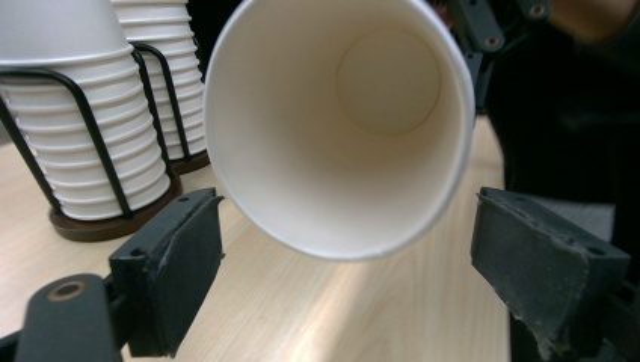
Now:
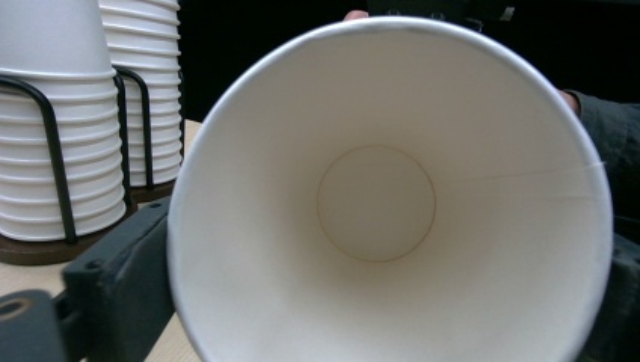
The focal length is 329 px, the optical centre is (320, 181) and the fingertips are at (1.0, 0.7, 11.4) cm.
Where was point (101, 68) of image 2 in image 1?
[118, 45]
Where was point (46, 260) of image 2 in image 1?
[110, 235]
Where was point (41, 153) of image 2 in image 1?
[83, 137]
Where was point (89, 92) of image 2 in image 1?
[113, 71]
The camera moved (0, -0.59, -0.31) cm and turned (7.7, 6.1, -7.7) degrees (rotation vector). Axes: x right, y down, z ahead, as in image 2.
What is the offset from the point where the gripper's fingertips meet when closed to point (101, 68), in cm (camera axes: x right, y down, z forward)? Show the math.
Same point in image 1: (118, 45)
Lens distortion: small
Corrected for the turn = (118, 45) rotated by (-7.7, -6.1, 7.7) degrees = (97, 59)
Shift in y = 59 − 68 = -9 px, too small to triangulate
Estimated depth ≈ 23.3 cm
Right of the camera = (x − centre x) × depth ÷ focal length = (101 − 320) × 23.3 ÷ 329 = -15.5 cm
Down from the camera = (y − centre y) × depth ÷ focal length = (68 − 181) × 23.3 ÷ 329 = -8.0 cm
Offset = (right, down, depth) − fingertips = (-15.5, -8.0, 23.3) − (1.0, 0.7, 11.4) = (-16.5, -8.7, 11.9) cm
Between the fingers? no
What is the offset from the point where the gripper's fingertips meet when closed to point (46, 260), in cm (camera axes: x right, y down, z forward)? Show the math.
Same point in image 1: (110, 235)
Lens distortion: small
Corrected for the turn = (110, 235) rotated by (-7.7, -6.1, 7.7) degrees = (41, 253)
Shift in y = 253 − 260 = -7 px, too small to triangulate
Estimated depth ≈ 23.5 cm
Right of the camera ≈ -19.8 cm
Down from the camera ≈ 5.7 cm
Offset = (right, down, depth) − fingertips = (-19.8, 5.7, 23.5) − (1.0, 0.7, 11.4) = (-20.8, 5.0, 12.1) cm
Between the fingers? no
